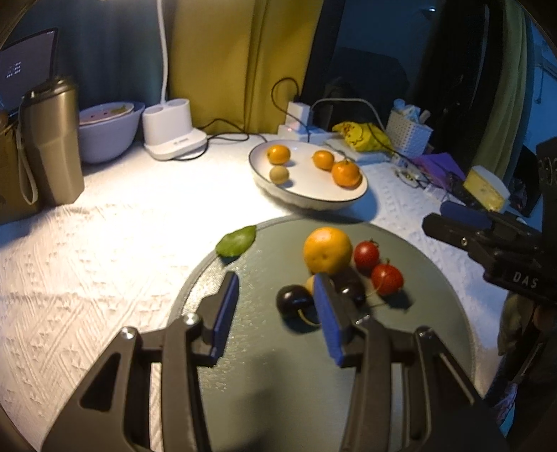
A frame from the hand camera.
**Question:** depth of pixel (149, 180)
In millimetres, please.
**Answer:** 257 millimetres

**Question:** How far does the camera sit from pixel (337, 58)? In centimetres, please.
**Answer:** 43.7 centimetres

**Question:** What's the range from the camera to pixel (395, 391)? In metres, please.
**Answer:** 0.118 metres

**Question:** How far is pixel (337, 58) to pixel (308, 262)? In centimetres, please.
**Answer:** 55.3 centimetres

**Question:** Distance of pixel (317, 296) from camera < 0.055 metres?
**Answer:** no

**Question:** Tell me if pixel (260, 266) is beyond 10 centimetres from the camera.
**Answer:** yes

